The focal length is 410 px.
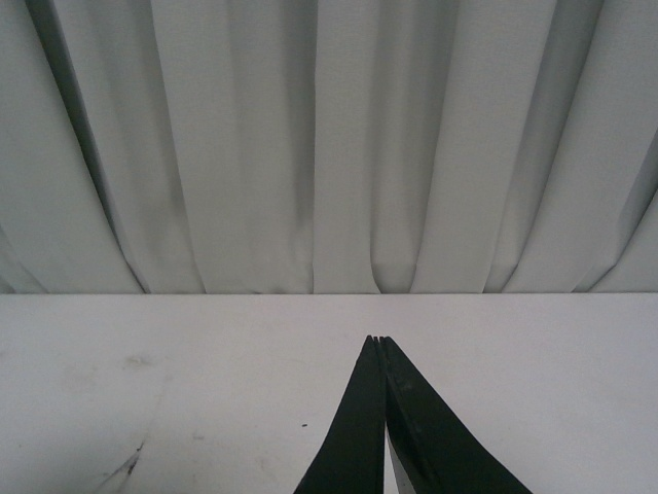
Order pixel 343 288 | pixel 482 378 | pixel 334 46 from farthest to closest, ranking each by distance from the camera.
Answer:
pixel 343 288 > pixel 482 378 > pixel 334 46

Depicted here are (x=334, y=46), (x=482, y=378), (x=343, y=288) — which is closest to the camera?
(x=334, y=46)

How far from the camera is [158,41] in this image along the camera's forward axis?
35.4 cm

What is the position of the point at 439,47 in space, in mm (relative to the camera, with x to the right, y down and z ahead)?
(103, -191, 380)

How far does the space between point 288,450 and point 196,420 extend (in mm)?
96

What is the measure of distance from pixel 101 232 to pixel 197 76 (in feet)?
0.761

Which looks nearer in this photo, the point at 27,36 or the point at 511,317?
the point at 27,36

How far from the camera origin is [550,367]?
0.451m

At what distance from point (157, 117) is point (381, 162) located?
0.231 metres

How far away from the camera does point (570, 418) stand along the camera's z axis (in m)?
0.396

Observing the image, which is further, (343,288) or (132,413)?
(343,288)

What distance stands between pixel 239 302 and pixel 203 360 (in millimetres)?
106

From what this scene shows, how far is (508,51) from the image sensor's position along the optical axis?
35.7 centimetres

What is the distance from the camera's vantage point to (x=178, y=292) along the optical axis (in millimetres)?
558

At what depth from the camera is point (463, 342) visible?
0.482 meters

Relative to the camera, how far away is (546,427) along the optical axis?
38.6 centimetres

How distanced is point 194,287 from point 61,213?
178mm

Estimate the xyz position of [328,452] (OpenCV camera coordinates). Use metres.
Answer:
(0.000, 0.032, 0.064)

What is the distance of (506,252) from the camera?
1.664ft

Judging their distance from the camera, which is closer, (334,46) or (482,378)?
(334,46)

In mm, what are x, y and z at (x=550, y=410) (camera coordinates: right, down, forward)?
(220, 157, 404)

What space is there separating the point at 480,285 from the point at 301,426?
0.299 metres

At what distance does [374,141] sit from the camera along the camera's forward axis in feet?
1.359
